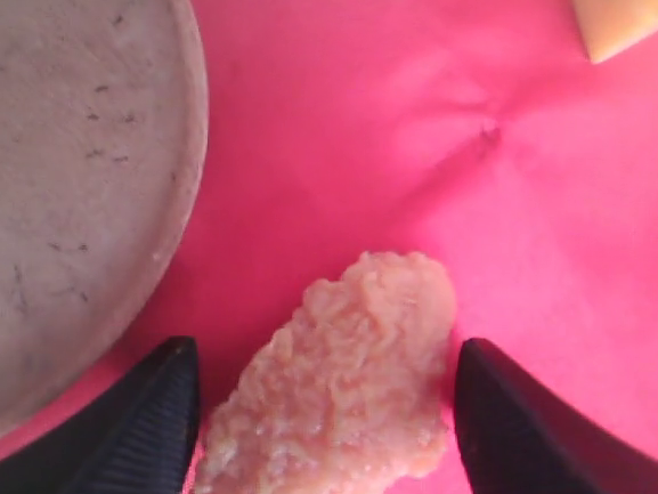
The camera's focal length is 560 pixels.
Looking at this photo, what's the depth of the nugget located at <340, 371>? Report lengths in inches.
4.3 inches
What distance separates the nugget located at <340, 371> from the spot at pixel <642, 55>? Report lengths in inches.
4.3 inches
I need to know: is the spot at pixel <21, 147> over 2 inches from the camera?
yep
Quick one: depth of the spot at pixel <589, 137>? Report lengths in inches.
5.4 inches
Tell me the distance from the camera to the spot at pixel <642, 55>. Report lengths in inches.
5.5 inches
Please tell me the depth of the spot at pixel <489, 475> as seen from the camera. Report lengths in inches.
4.0 inches
